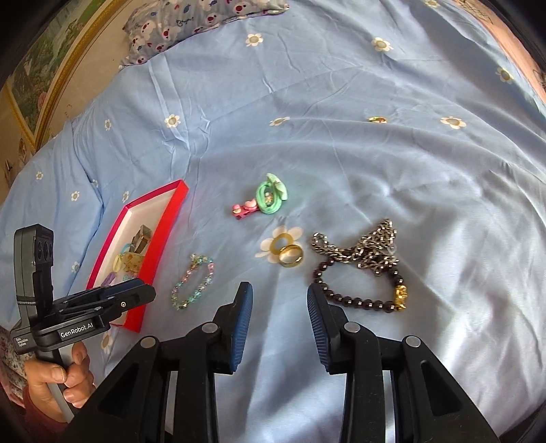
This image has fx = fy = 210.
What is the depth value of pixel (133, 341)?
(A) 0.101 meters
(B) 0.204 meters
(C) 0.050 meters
B
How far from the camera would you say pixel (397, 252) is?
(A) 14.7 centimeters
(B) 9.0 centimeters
A
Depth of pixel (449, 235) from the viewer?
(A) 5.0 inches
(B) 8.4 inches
A
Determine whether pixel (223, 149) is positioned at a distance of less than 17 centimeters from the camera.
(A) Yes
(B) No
B
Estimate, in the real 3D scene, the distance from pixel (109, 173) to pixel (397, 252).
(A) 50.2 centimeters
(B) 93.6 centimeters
B
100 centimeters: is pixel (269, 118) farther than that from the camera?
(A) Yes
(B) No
B
